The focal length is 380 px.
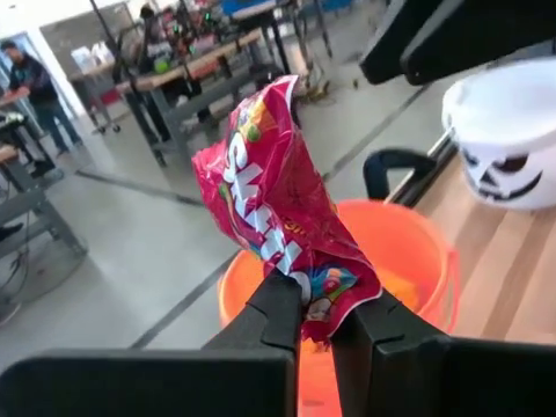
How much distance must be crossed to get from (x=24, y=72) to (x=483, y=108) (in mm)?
5509

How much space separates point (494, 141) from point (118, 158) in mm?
4662

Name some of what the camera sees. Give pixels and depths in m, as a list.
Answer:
- orange bucket (412, 261): 0.268 m

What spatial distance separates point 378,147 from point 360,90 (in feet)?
4.498

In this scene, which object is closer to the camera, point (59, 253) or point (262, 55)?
point (59, 253)

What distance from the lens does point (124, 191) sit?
346.5 cm

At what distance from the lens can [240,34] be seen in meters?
3.743

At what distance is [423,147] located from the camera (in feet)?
7.925

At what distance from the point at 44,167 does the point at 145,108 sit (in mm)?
1960

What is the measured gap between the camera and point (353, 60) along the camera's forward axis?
15.699 ft

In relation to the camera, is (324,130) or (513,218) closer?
(513,218)

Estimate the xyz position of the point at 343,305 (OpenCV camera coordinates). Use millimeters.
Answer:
(14, 21, 82)

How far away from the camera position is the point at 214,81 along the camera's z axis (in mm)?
3919

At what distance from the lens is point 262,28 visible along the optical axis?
3807mm

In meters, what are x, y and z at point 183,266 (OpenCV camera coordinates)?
(-0.536, 0.332, 2.125)

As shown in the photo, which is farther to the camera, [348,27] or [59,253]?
[348,27]

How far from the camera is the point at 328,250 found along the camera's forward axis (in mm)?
92

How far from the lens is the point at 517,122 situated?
33.9cm
